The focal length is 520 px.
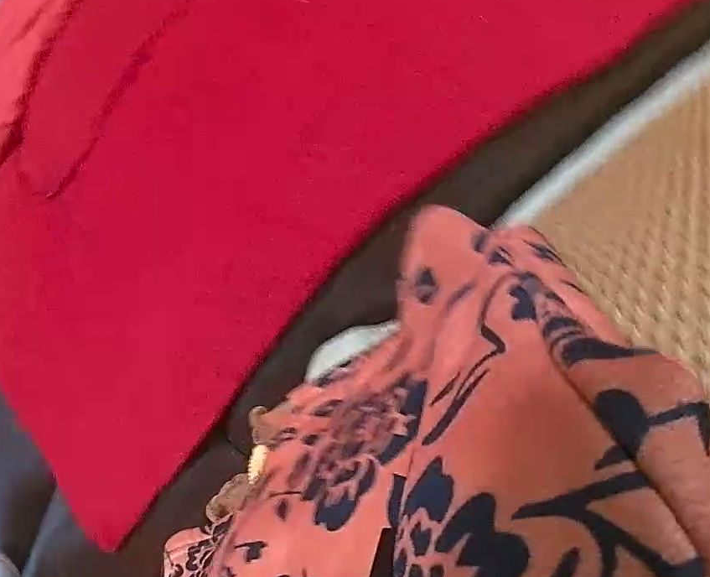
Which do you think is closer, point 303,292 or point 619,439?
point 619,439

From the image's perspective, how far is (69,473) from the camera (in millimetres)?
499

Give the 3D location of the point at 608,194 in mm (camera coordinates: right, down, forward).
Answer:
(133, -56, 253)

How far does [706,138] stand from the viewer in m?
0.211

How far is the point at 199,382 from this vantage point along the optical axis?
1.456 feet

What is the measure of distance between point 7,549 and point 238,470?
54.6 centimetres

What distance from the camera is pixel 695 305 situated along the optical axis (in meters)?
0.155

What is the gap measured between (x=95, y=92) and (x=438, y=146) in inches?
14.91

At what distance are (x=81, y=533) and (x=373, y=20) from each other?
61.2cm

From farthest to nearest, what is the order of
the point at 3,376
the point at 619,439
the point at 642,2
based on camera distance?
the point at 3,376 > the point at 642,2 > the point at 619,439

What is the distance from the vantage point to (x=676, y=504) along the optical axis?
0.054 m

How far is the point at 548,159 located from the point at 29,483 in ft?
2.441

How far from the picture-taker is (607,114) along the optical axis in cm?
33.4

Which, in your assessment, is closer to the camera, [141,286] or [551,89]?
[551,89]

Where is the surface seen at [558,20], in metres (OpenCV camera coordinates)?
(0.139, -0.212, 0.333)

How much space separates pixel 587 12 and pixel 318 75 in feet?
0.698

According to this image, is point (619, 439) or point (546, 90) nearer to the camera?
point (619, 439)

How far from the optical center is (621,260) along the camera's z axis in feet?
0.672

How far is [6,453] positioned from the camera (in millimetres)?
605

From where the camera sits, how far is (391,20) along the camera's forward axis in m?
0.375

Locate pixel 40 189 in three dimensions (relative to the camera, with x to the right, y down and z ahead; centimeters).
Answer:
(-36.6, -13.3, 51.5)

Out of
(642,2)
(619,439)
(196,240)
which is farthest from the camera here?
(196,240)

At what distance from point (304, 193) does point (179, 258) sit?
13.1 centimetres
